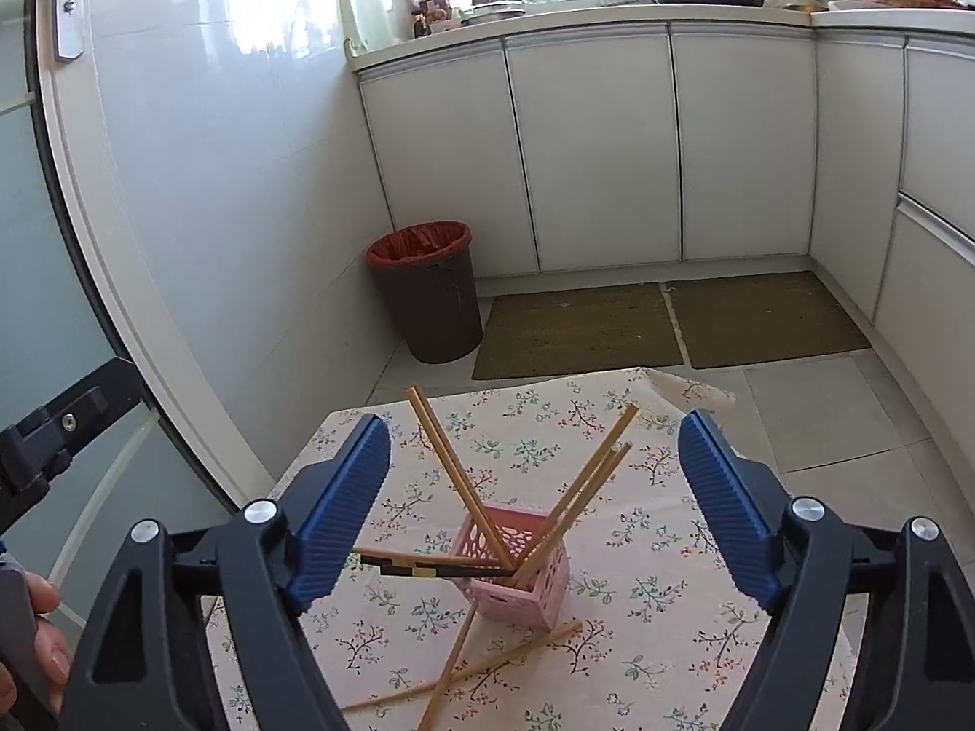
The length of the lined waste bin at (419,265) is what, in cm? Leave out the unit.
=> 36.2
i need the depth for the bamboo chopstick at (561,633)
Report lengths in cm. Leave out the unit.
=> 30.5
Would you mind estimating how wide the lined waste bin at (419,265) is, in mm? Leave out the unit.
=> 224
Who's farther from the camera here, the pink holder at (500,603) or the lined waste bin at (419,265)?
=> lined waste bin
